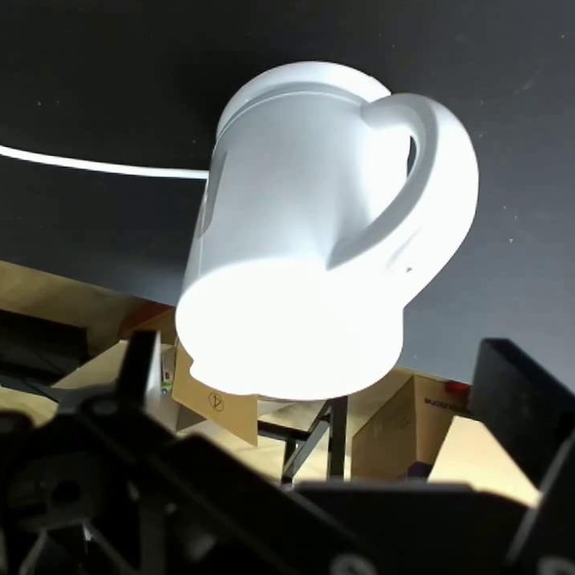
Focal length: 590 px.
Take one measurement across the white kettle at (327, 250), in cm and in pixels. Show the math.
Actual span ≈ 21.1 cm
Opposite edges: (294, 398), (367, 76)
Apparent span = √((367 − 294)² + (398 − 76)²) = 330 px
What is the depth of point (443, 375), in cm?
62.4
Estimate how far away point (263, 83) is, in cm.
38.8
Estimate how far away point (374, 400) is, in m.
2.040
